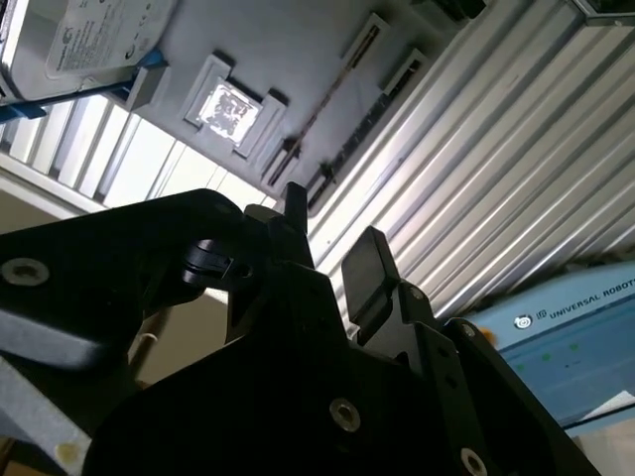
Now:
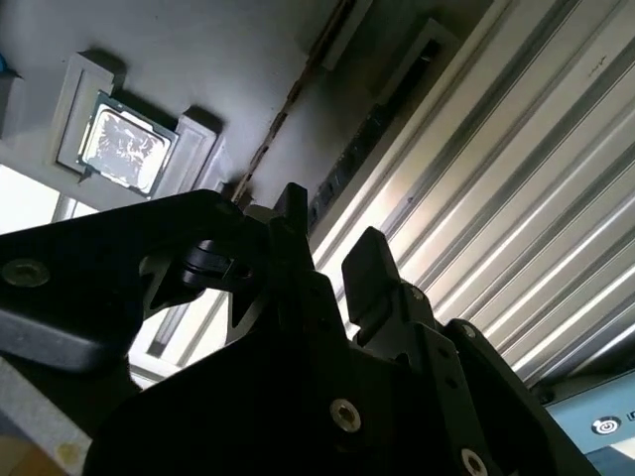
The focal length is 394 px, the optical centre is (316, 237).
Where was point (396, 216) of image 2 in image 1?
[390, 171]
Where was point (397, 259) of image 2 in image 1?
[389, 199]
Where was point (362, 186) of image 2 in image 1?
[370, 147]
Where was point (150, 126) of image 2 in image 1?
[247, 99]
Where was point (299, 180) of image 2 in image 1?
[331, 140]
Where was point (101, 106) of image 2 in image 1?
[219, 86]
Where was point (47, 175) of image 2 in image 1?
[175, 127]
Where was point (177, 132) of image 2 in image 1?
[262, 104]
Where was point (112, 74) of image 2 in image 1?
[229, 67]
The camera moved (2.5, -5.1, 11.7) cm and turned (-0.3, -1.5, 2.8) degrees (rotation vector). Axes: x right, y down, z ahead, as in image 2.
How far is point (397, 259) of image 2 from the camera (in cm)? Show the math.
Same point in image 1: (389, 199)
Lens distortion: small
Without the rotation = (389, 199) rotated by (0.3, 1.5, -2.8) degrees = (398, 193)
Disparity in y = 193 − 259 = -66 px
Pixels from centre = 193 − 237 = -44 px
Depth = (focal length × move down − pixels from centre × move ahead) ÷ disparity = (394 × (-5.1) − (-44) × 11.7) ÷ (-66) = (-2009.4 − (-514.8)) ÷ (-66) = -1494.6 ÷ (-66) = 22.6 cm
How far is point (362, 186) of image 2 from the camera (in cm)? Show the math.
Same point in image 1: (370, 147)
Lens distortion: small
Without the rotation = (370, 147) rotated by (0.3, 1.5, -2.8) degrees = (376, 142)
Disparity in y = 142 − 186 = -44 px
Pixels from centre = 142 − 237 = -95 px
Depth = (focal length × move down − pixels from centre × move ahead) ÷ disparity = (394 × (-5.1) − (-95) × 11.7) ÷ (-44) = (-2009.4 − (-1111.5)) ÷ (-44) = -897.9 ÷ (-44) = 20.4 cm
